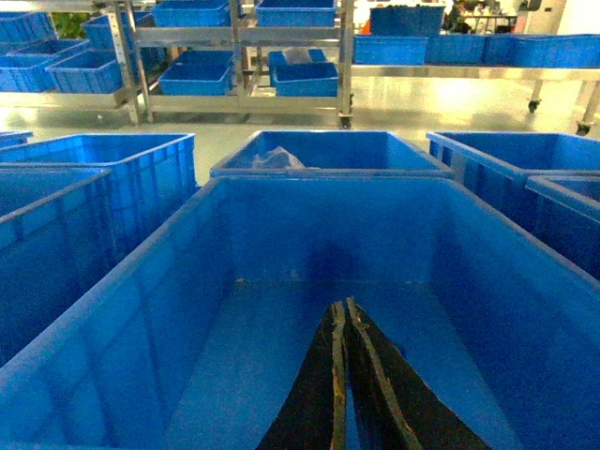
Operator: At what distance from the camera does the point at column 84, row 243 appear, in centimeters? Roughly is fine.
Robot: About 49 cm
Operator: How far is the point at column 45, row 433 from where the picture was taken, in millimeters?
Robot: About 173 mm
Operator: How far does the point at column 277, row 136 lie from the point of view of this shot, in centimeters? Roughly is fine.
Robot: About 95 cm
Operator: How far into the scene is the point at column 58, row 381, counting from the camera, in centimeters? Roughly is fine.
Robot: About 18 cm
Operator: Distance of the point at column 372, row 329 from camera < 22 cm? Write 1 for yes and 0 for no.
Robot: 1
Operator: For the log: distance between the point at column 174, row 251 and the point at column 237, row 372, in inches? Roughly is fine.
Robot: About 6 in
